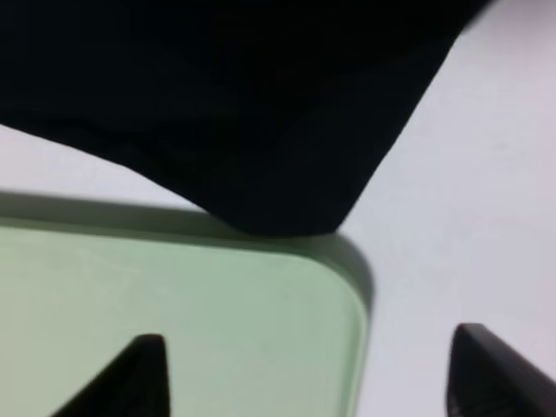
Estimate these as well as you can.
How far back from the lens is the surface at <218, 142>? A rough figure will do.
0.23 m
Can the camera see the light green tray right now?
Yes
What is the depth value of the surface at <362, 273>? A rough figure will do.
0.25 m
